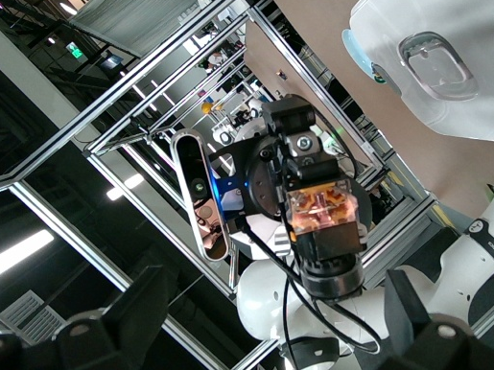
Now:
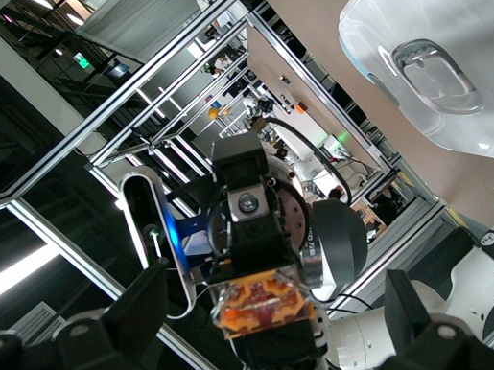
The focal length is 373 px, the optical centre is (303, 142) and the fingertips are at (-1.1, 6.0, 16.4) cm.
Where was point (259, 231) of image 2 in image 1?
[313, 162]
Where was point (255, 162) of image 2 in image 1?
[306, 115]
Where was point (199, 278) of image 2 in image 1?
[233, 229]
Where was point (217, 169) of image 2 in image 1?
[275, 120]
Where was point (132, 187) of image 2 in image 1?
[183, 145]
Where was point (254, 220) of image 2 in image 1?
[309, 155]
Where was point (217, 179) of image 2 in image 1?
[275, 128]
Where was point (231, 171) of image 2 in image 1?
[287, 121]
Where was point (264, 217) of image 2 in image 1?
[316, 153]
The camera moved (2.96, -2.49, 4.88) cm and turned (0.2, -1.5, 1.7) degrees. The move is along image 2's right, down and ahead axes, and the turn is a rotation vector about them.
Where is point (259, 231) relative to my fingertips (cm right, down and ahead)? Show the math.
Same point in image 1: (313, 162)
Lens distortion: small
Corrected for the turn = (313, 162) rotated by (-0.2, 1.5, -1.7) degrees = (323, 163)
Disparity in y = 163 − 231 = -68 px
Pixels from centre = 163 − 142 = 21 px
Depth = (focal length × move down − pixels from centre × move ahead) / disparity = (373 × (-2.49) − 21 × 4.88) / (-68) = (-928.77 − 102.48) / (-68) = -1031.25 / (-68) = 15.2 cm
Right of the camera = (x − centre x) × depth / focal length = (259 − 303) × 15.2 / 373 = -1.8 cm
Down from the camera = (y − centre y) × depth / focal length = (231 − 142) × 15.2 / 373 = 3.6 cm
Offset = (right, down, depth) − fingertips = (-1.8, 3.6, 15.2) − (-1.1, 6.0, 16.4) = (-0.7, -2.4, -1.2) cm
Between the fingers? no
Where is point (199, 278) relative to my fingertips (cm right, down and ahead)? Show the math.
Same point in image 1: (233, 229)
Lens distortion: small
Corrected for the turn = (233, 229) rotated by (-0.2, 1.5, -1.7) degrees = (246, 232)
Disparity in x = 246 − 199 = 47 px
Pixels from centre = 246 − 303 = -57 px
Depth = (focal length × move right − pixels from centre × move ahead) / disparity = (373 × 2.96 − (-57) × 4.88) / 47 = (1104.08 − (-278.16)) / 47 = 1382.24 / 47 = 29.4 cm
Right of the camera = (x − centre x) × depth / focal length = (199 − 303) × 29.4 / 373 = -8.2 cm
Down from the camera = (y − centre y) × depth / focal length = (278 − 142) × 29.4 / 373 = 10.7 cm
Offset = (right, down, depth) − fingertips = (-8.2, 10.7, 29.4) − (-1.1, 6.0, 16.4) = (-7.1, 4.7, 13.0) cm
Between the fingers? no
